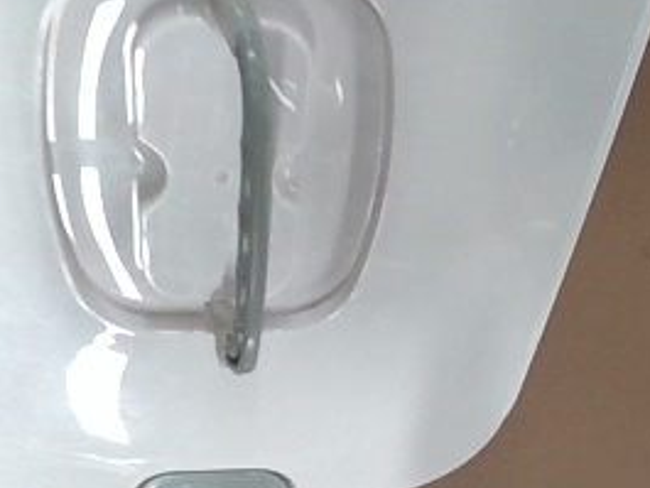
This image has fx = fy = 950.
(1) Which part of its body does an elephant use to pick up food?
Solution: An elephant uses its trunk to pick up food.
(2) Depth estimate for the point at 116,126, please.
Solution: 0.271 meters.
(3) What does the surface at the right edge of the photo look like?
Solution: A plain brown surface
(4) Is the lid handle at 253,150 less than 0.4 meters away from where the picture was taken?
Solution: Yes.
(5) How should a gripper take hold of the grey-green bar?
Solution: Close the fingers on both sides of the bar near its middle, over the recess, and lift gently.
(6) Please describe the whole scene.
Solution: A pale, glossy plastic piece with a rounded corner fills most of the view. It has a clear-looking rounded recess with a grey-green bar running across it, and part of another grey-green piece shows at the bottom edge. A plain brown area is visible on the right.
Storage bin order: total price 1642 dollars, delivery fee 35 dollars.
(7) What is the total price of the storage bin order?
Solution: The total price is 1642 dollars.
(8) how far away is the point at 462,337 from the camera in this shot
Solution: 0.339 meters.
